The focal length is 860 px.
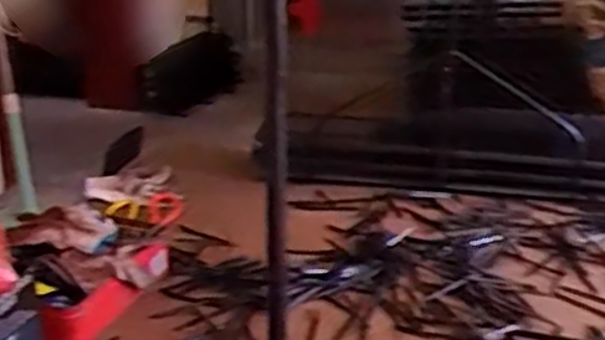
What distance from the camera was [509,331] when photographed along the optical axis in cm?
103.0

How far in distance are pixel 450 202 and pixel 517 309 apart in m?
0.336

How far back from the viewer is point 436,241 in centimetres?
123.9

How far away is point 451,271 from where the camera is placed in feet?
3.799

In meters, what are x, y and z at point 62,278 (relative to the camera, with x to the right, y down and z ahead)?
(-0.276, 0.126, 0.978)

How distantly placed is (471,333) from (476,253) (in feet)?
0.656

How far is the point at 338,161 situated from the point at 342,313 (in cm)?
45.3

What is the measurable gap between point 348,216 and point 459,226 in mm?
164

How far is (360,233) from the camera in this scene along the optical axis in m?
1.256

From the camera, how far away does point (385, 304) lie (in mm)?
1072

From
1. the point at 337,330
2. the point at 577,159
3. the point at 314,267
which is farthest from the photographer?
the point at 577,159

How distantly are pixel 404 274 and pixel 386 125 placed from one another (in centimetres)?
36.8

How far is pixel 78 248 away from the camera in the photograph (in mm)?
1045

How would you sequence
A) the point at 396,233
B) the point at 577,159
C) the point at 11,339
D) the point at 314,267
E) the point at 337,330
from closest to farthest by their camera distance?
the point at 11,339
the point at 337,330
the point at 314,267
the point at 396,233
the point at 577,159

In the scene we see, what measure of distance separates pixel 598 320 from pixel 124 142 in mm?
789

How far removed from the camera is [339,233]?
1.260 meters

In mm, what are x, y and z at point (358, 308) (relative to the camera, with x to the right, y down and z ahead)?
(68, 169, 1064)

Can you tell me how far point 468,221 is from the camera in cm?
130.9

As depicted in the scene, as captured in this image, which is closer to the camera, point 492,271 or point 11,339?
point 11,339

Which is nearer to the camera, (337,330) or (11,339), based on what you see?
(11,339)

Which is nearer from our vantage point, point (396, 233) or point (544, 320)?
point (544, 320)

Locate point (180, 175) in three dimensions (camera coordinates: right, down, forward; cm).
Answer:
(-21.7, 1.0, 153.2)

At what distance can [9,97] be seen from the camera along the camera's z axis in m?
2.199
